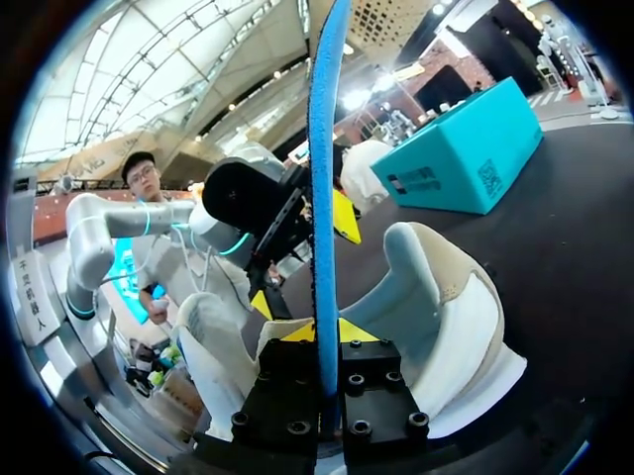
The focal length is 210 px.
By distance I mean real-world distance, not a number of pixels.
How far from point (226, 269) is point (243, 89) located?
5.846 meters

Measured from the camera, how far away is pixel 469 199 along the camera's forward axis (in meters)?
0.252

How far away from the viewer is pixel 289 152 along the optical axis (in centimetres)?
634.6

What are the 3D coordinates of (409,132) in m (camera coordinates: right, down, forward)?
(1.585, -2.251, 3.567)

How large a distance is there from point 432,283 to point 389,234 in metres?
0.035

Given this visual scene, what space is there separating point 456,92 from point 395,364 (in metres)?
6.397

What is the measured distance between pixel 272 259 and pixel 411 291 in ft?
0.542

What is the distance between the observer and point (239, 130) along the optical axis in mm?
5296

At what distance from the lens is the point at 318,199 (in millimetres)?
63

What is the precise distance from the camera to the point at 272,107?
526.6 centimetres

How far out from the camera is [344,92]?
5.191 metres

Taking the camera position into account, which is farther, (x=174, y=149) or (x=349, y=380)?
(x=174, y=149)

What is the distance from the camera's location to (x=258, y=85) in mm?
4393

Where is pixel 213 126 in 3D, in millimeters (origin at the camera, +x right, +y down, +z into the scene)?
(-3399, -3400, 4634)

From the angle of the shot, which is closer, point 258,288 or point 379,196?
point 258,288

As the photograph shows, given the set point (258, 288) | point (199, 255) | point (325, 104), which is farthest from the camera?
point (199, 255)

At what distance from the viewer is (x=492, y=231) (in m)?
0.203

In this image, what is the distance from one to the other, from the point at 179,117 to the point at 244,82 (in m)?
1.963

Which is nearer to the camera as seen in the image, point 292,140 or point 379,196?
point 379,196

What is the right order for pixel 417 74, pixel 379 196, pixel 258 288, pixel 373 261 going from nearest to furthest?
pixel 258 288
pixel 373 261
pixel 379 196
pixel 417 74

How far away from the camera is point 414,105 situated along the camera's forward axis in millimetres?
4519

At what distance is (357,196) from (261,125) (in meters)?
6.128

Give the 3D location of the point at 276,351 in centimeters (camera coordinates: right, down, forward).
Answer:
(-2.3, 4.5, 7.7)
